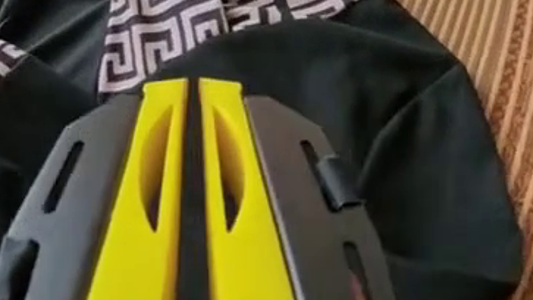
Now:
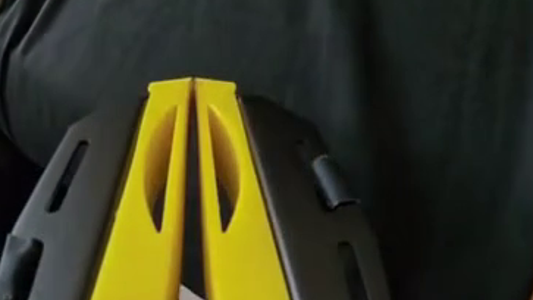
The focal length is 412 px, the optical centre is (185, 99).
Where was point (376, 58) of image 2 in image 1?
out of view
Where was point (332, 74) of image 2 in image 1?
out of view
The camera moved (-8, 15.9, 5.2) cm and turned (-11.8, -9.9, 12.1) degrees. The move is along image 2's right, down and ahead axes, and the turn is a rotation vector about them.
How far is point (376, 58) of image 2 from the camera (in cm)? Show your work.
Same point in image 1: out of view, so can't triangulate
Depth by eye ≈ 18.7 cm
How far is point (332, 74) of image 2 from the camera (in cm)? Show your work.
Same point in image 1: out of view, so can't triangulate
Depth by eye ≈ 19.4 cm
